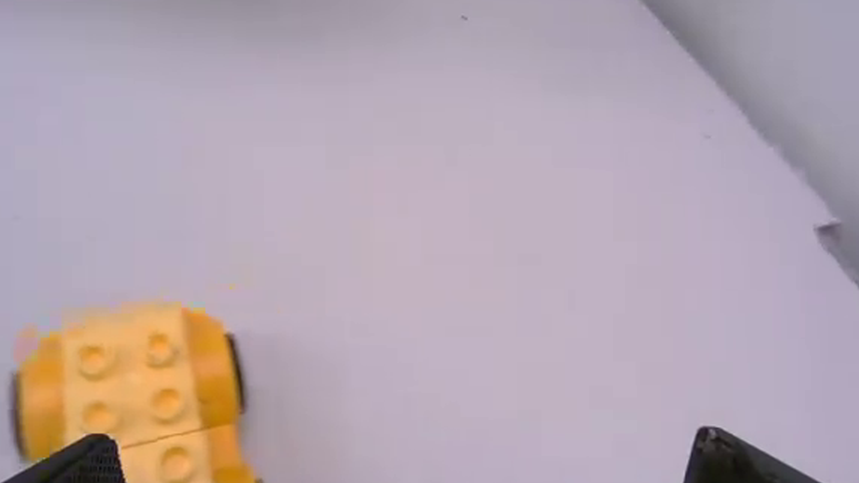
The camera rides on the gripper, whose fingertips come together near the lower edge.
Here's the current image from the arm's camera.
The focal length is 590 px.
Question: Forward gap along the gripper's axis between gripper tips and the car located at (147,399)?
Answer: The car located at (147,399): 4.9 centimetres.

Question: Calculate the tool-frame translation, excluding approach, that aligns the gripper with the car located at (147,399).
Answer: Move the gripper 6.6 centimetres to the left and 2.9 centimetres down.

